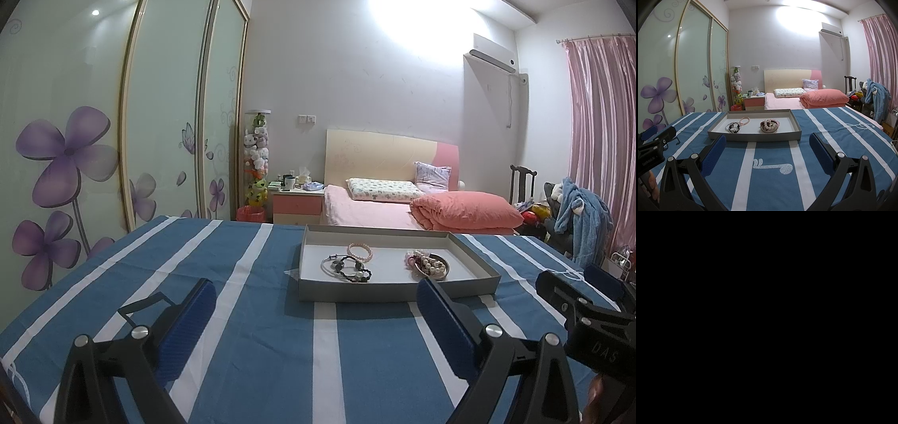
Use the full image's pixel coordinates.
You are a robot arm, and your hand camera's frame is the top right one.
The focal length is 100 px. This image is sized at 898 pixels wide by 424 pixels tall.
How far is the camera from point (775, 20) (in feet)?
6.163

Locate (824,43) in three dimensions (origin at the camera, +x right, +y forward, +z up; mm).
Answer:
(1535, 2031, 1702)

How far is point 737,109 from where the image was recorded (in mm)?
2081

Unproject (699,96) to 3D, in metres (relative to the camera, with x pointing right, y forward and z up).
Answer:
(-0.986, 1.199, 0.129)

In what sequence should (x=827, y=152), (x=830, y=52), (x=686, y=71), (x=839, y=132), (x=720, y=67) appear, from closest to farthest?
(x=827, y=152) → (x=839, y=132) → (x=686, y=71) → (x=720, y=67) → (x=830, y=52)

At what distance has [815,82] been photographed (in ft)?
7.216

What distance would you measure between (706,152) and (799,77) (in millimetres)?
2438

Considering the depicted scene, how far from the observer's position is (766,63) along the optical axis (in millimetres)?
2229

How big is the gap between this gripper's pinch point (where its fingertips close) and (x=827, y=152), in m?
0.080

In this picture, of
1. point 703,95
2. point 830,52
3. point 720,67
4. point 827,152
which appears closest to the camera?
point 827,152

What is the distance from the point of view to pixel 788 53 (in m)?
2.159

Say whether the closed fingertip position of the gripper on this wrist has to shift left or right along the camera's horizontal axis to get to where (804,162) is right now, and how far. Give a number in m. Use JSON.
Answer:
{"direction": "right", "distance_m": 0.091}

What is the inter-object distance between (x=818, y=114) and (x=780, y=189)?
1.375 feet

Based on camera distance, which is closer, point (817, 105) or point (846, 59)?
point (817, 105)

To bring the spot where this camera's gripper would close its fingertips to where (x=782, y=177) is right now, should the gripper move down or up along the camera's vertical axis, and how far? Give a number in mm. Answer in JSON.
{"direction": "down", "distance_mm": 121}

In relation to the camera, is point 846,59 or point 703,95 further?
point 846,59

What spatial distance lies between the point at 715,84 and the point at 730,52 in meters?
1.042

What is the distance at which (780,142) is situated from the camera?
29.8 centimetres

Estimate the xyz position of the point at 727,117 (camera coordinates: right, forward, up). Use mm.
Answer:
(-206, 483, -64)

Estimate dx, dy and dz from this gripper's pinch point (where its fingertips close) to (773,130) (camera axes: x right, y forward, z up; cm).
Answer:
(1.9, 22.6, -5.3)

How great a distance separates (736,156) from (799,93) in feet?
6.129

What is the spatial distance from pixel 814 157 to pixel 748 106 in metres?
2.027

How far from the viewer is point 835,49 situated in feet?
6.777

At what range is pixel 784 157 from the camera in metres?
0.237

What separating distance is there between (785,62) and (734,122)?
2165 millimetres

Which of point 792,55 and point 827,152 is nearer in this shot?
point 827,152

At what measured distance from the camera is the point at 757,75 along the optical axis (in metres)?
2.308
